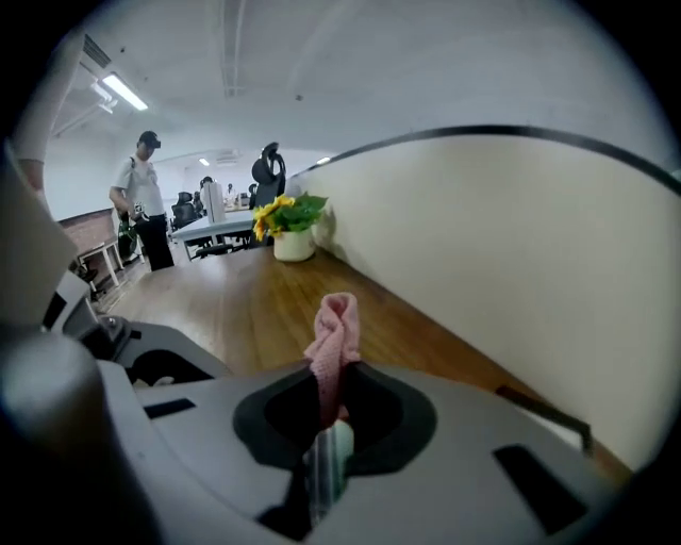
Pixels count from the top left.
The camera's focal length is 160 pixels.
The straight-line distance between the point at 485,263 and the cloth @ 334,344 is 7.3 inches.
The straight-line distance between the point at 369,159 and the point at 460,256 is 9.4 inches.
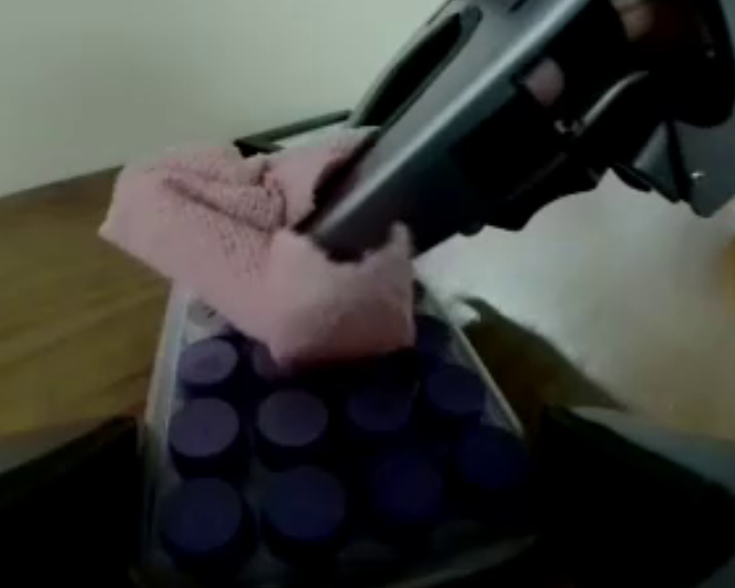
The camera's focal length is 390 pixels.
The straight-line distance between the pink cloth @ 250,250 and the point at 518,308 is 4.7 inches.
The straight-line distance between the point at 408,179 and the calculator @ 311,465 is 2.7 inches.
